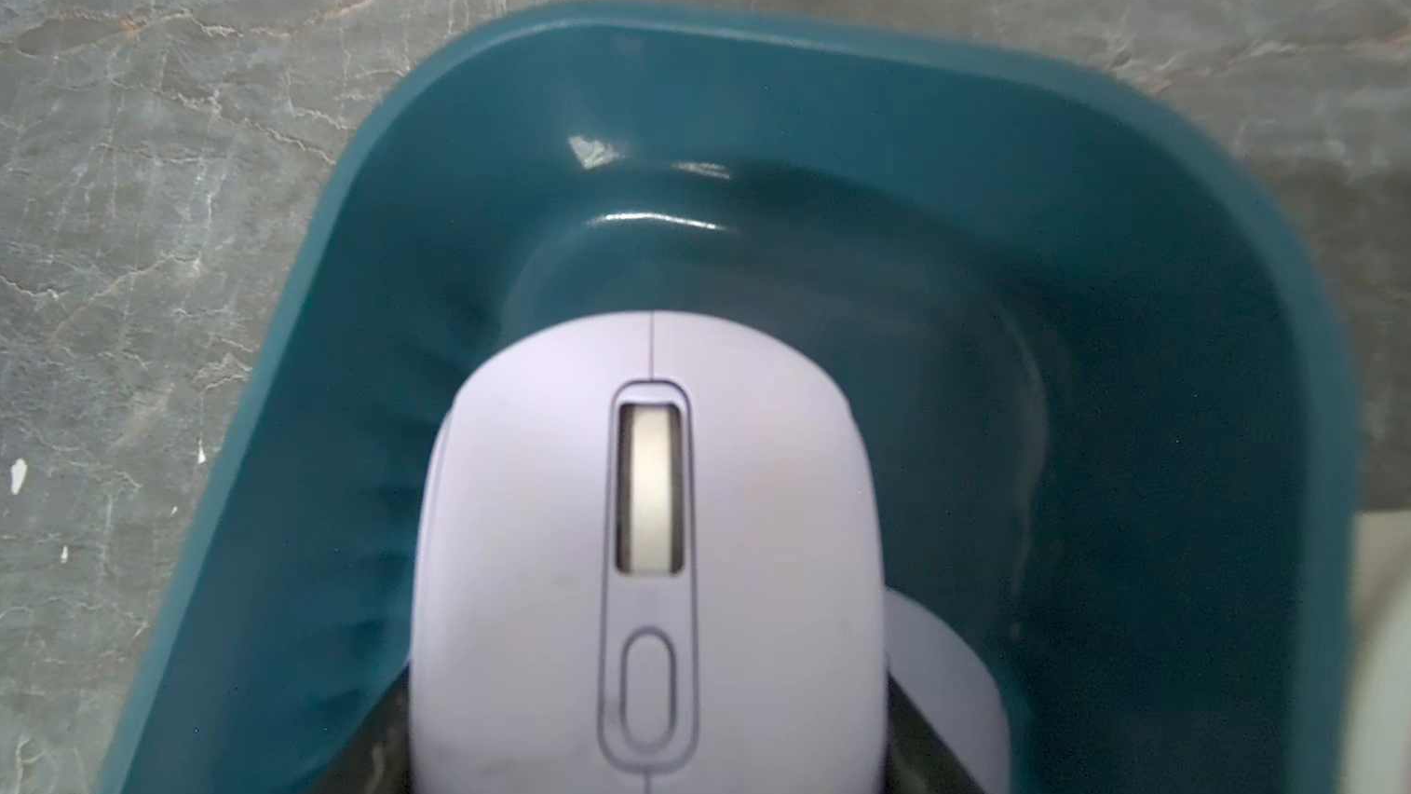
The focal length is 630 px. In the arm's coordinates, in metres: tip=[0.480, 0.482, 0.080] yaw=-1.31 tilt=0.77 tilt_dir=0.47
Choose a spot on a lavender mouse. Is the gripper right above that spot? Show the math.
Lavender mouse: at (647, 579)
Going straight down, the gripper lands at: (654, 673)
Offset right in the picture: about 0.005 m
Offset up in the picture: about 0.015 m
Picture right, in the arm's axes = (cos(yaw), sin(yaw)) = (cos(-1.31), sin(-1.31)) = (0.258, -0.966)
Picture up, in the arm's axes = (-sin(yaw), cos(yaw)) = (0.966, 0.258)
Move = offset right * picture right + offset up * picture up = 0.005 * (0.258, -0.966) + 0.015 * (0.966, 0.258) = (0.016, -0.001) m
Target = tip + move = (0.480, 0.482) + (0.016, -0.001) = (0.496, 0.481) m
Distance to move = sqrt(0.016^2 + (-0.001)^2) = 0.016 m
Lined up (within 0.02 m)? 0.016 < 0.02, so yes
